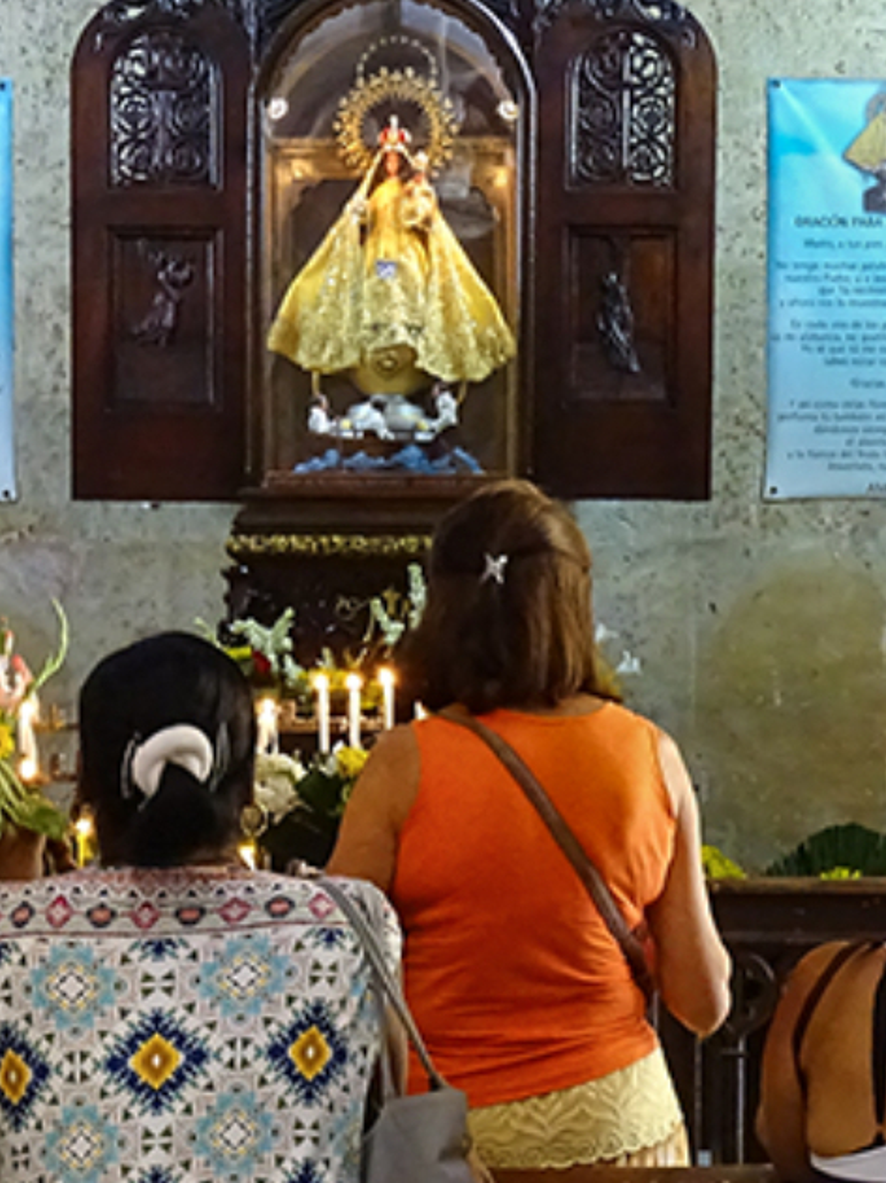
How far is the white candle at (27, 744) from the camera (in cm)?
339.8
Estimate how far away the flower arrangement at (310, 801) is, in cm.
380.1
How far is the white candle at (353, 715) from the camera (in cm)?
420.3
